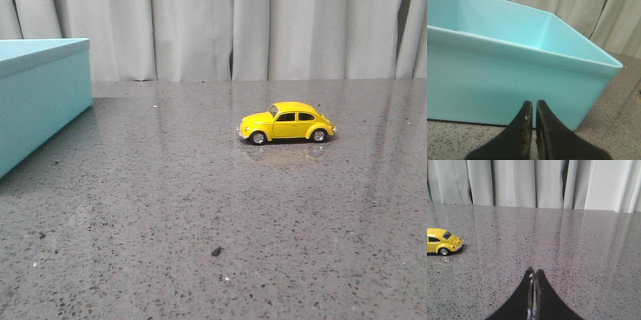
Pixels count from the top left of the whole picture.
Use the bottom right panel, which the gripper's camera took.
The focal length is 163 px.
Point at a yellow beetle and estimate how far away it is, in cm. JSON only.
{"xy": [442, 245], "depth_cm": 29.9}
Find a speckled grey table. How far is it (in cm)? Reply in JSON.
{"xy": [577, 253], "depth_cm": 33.2}
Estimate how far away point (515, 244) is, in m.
0.355
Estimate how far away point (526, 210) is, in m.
0.597
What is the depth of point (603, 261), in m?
0.306
